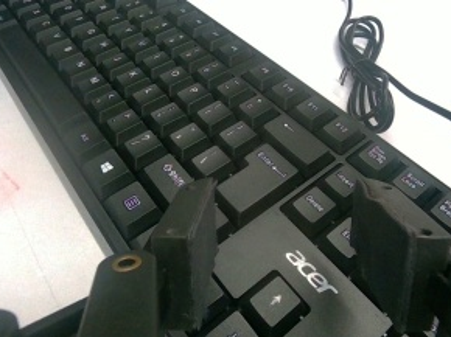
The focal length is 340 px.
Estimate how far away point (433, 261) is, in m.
0.069
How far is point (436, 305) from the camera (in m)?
0.070
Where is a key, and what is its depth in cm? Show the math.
Location: (263, 182)
Edge pixels: (227, 214), (282, 159)
Apparent size = sqrt((282 - 227)**2 + (214 - 159)**2) = 78 px
Real size ~ 3.5 cm
Distance from the camera = focal length * real size / apparent size = 340 * 3.5 / 78 = 15.3 cm
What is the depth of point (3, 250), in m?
0.147
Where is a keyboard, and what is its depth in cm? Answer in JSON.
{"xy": [164, 107], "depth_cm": 17.0}
